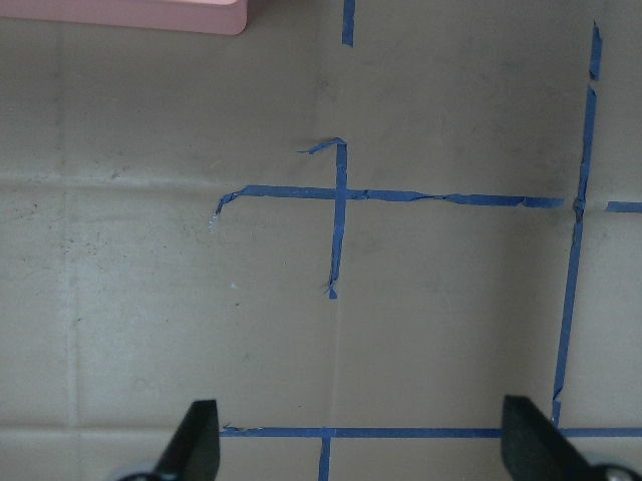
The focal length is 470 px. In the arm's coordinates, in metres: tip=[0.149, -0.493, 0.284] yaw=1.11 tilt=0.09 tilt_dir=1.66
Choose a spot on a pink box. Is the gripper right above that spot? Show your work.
Pink box: pixel (224, 17)
Where the gripper would land: (313, 281)
Error right in the picture ≈ -0.066 m
Error up in the picture ≈ 0.216 m
Picture right, in the arm's axes = (cos(yaw), sin(yaw)) = (cos(1.11), sin(1.11)) = (0.445, 0.896)
Picture up, in the arm's axes = (-sin(yaw), cos(yaw)) = (-0.896, 0.445)
Move = error right * picture right + error up * picture up = -0.066 * (0.445, 0.896) + 0.216 * (-0.896, 0.445) = (-0.223, 0.037) m
Target = tip + move = (0.149, -0.493) + (-0.223, 0.037) = (-0.074, -0.456) m
Length of the move = sqrt((-0.223)^2 + 0.037^2) = 0.226 m
Lined up (within 0.02 m)? 0.226 >= 0.02, so no
